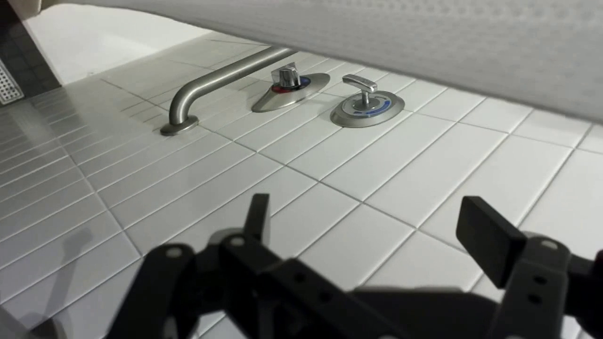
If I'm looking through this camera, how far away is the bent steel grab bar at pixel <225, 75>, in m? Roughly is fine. Roughly 0.76m.
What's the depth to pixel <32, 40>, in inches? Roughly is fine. Roughly 46in.
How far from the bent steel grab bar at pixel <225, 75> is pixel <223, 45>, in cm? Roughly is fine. Roughly 61cm.
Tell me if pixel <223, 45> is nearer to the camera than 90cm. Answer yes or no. No.
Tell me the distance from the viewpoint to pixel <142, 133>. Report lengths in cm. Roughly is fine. Roughly 75cm.
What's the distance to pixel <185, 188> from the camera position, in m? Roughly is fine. Roughly 0.53m.
